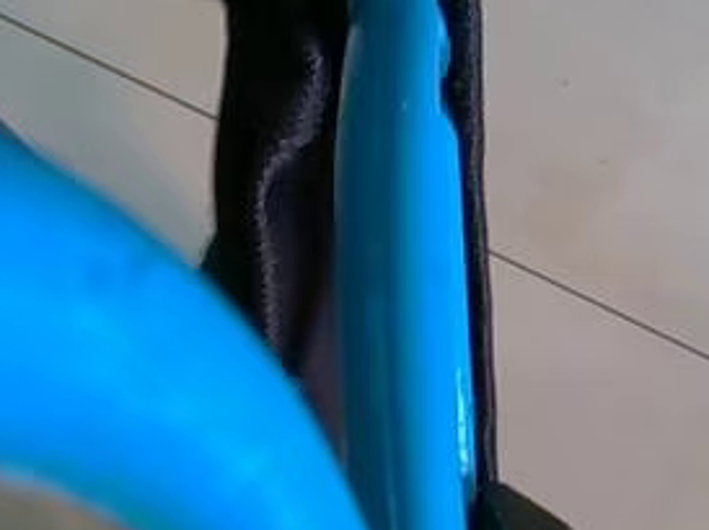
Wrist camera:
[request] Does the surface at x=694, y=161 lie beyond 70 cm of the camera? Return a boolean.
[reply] true
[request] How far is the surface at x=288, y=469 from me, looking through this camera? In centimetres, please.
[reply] 6.2 cm
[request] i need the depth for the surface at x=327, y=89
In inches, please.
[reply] 4.0 in
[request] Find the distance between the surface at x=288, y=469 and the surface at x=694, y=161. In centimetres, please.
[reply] 104.1 cm
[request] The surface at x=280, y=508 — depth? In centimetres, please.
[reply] 6.1 cm
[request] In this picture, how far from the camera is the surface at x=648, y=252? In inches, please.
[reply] 39.4 in
